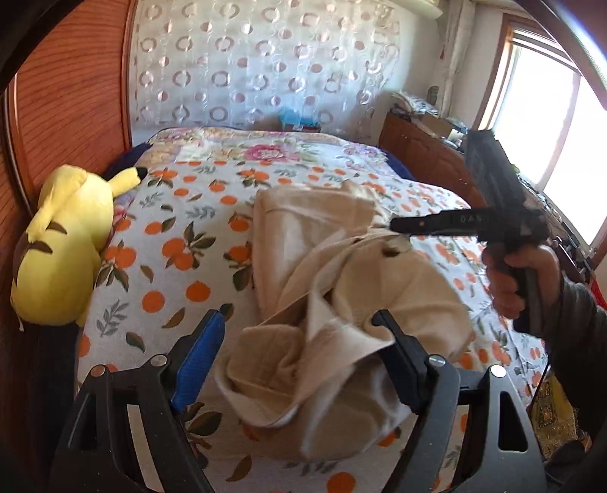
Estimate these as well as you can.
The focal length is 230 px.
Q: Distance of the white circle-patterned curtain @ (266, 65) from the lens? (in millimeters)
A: Approx. 1348 mm
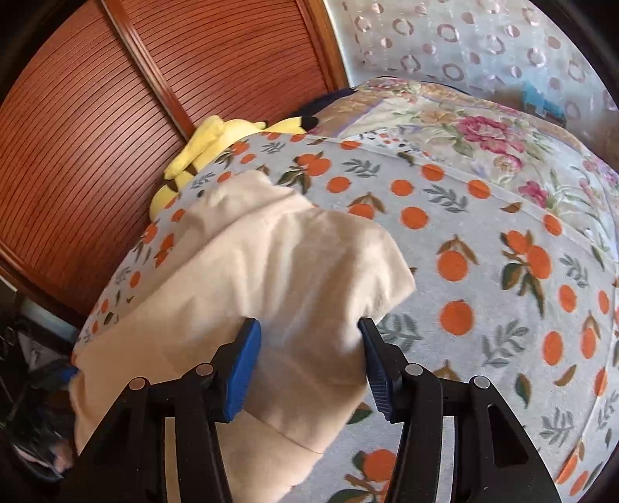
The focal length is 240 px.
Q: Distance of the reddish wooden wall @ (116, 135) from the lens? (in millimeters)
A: Approx. 414 mm
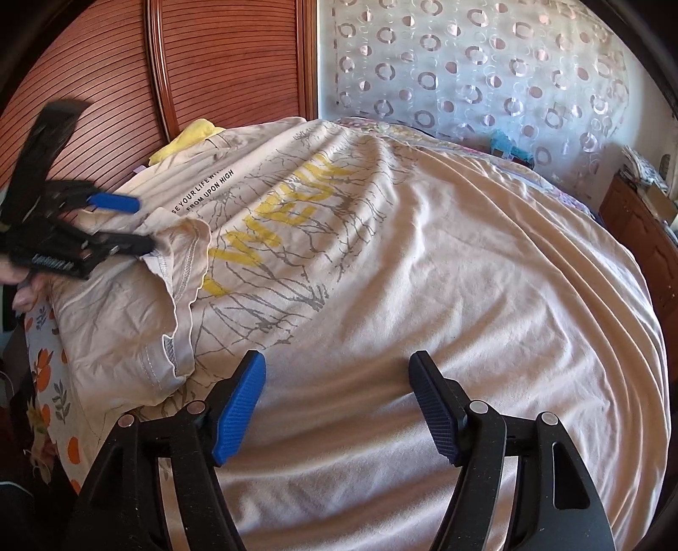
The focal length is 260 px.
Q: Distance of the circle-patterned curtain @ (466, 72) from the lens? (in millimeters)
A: Approx. 1326 mm
